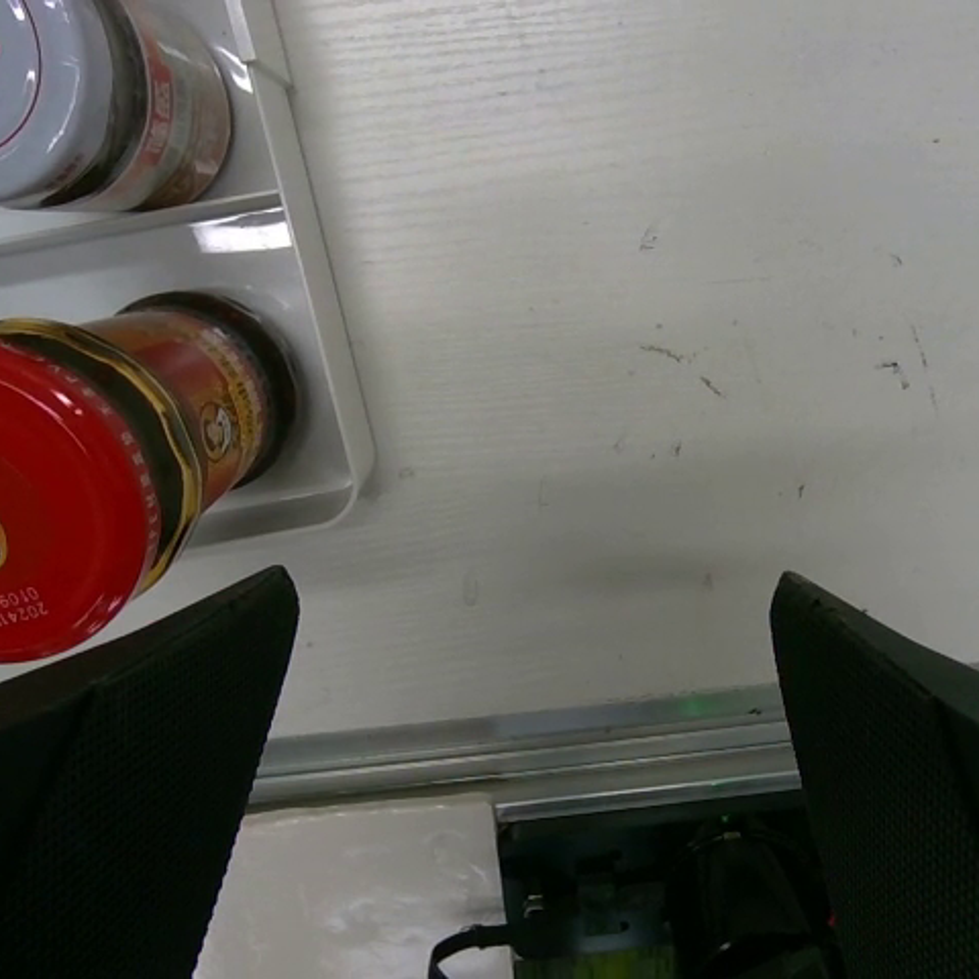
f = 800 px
### Are the gripper fingertips closer than 20 cm to the jar at pixel 78,447?
A. No
B. Yes
B

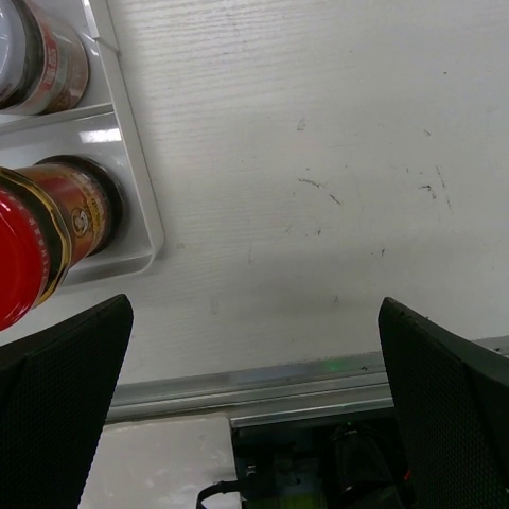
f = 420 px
### Are the gripper fingertips closer than 10 cm to the jar at pixel 6,57?
A. No
B. Yes
A

